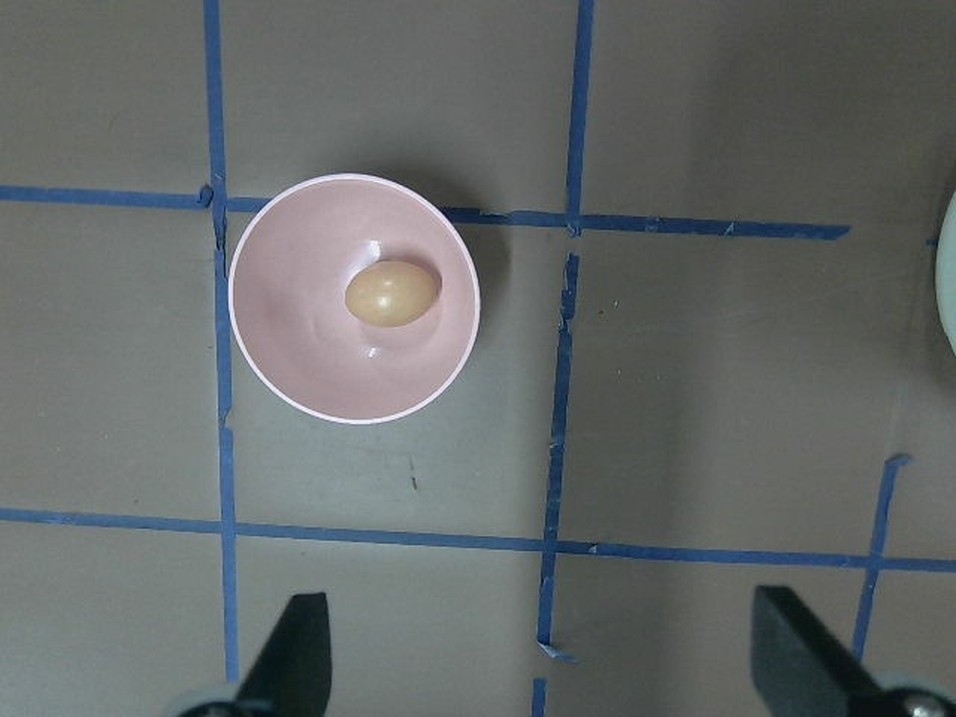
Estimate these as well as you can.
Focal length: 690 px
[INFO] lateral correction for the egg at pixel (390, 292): left
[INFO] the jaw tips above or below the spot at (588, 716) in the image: above
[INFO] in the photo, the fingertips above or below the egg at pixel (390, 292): below
